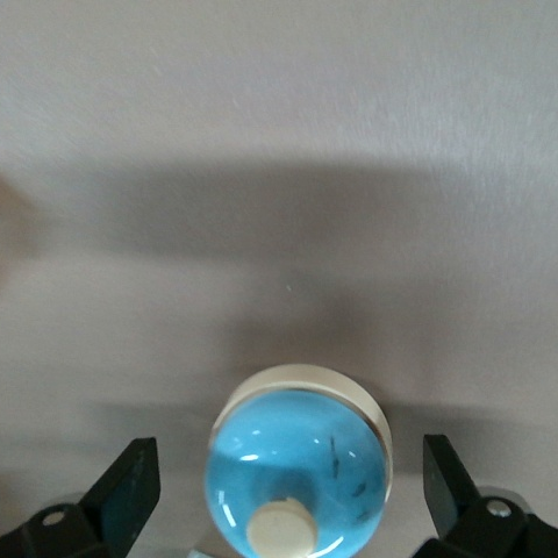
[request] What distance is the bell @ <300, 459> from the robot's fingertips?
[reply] Estimated at 1.4 inches.
